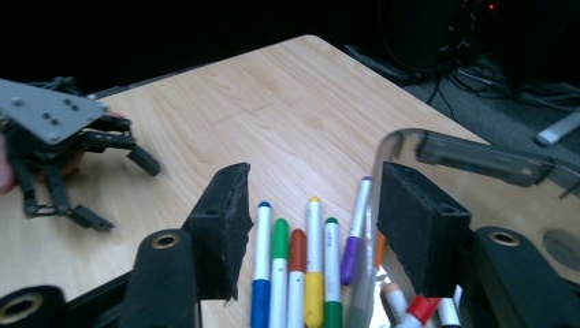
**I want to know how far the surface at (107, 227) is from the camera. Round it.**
30 cm.

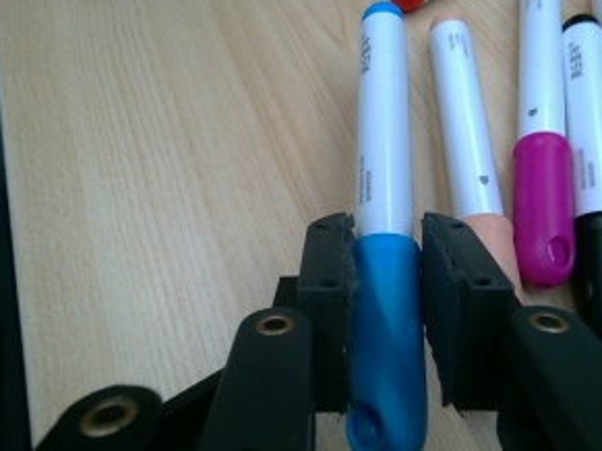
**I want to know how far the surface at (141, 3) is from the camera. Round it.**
19 cm.

